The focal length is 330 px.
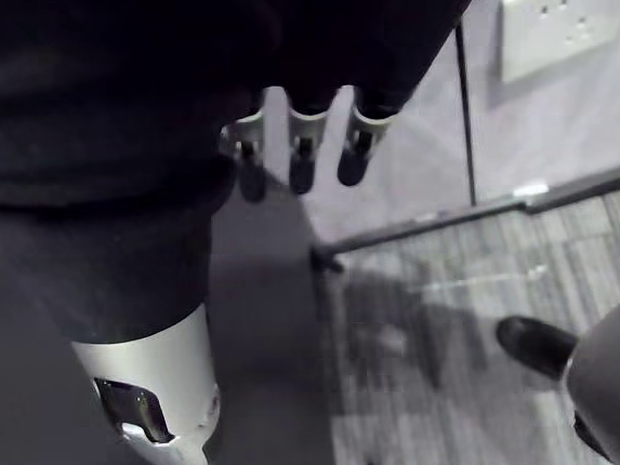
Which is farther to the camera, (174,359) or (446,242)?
(446,242)

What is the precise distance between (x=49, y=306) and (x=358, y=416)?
0.615 m

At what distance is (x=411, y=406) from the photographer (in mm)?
536

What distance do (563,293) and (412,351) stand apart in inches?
9.55

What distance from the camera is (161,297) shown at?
62 mm

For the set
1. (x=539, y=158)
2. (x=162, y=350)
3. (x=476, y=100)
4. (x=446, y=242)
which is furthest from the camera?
(x=446, y=242)

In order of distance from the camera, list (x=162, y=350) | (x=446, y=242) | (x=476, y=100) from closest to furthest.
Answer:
(x=162, y=350), (x=476, y=100), (x=446, y=242)

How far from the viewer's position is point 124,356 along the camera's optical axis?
2.51 inches

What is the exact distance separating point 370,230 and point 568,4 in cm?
43.6

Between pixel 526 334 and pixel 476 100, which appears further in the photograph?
pixel 526 334

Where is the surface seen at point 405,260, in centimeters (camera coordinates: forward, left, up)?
(60.5, -17.7, -5.1)

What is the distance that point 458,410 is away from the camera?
0.508 meters

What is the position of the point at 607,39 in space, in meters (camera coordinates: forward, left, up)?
(0.303, -0.272, 0.176)

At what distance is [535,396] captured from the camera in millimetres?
472

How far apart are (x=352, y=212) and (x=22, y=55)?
0.579m

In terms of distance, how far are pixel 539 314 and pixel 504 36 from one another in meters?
0.400

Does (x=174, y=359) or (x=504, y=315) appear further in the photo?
(x=504, y=315)

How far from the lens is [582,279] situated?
482mm

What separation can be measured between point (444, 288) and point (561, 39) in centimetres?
37.6

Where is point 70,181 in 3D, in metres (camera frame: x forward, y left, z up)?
(0.047, 0.034, 0.007)

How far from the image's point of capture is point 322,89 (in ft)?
0.271

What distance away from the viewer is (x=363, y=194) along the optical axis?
54.7 centimetres

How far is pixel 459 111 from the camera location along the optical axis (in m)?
0.378
